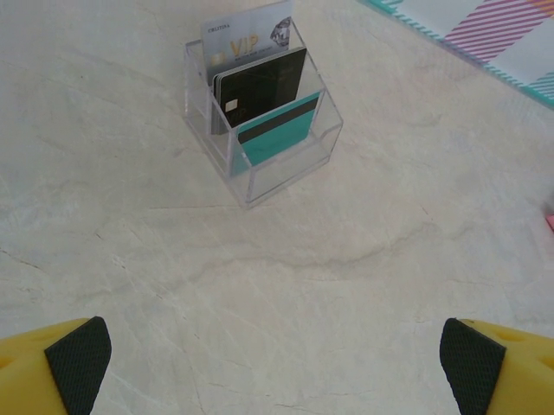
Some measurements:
### Can you estimate how far the spot at pixel 224,247 is from the spot at pixel 522,292?
Options: 34.6cm | 54.0cm | 84.3cm
34.6cm

### Given the spot at pixel 285,186 and the spot at pixel 474,217, return the one closer to the camera.
Options: the spot at pixel 474,217 | the spot at pixel 285,186
the spot at pixel 285,186

### I need the actual distance from the spot at pixel 186,129 to the spot at pixel 111,272, not the on-screen one.
Options: 25.9cm | 12.9cm | 52.1cm
12.9cm

### Say how much deeper the spot at pixel 522,292 sits than the spot at pixel 152,322.
Options: 120.9cm | 29.6cm | 14.6cm | 59.8cm
14.6cm

### Not the pixel distance, the real one: how far is the spot at pixel 285,186 from the spot at pixel 474,217?
Options: 14.0cm | 23.9cm
23.9cm

### Compare the depth of the spot at pixel 111,272 and the spot at pixel 186,129; which is closer to the camera?
Options: the spot at pixel 186,129 | the spot at pixel 111,272
the spot at pixel 111,272

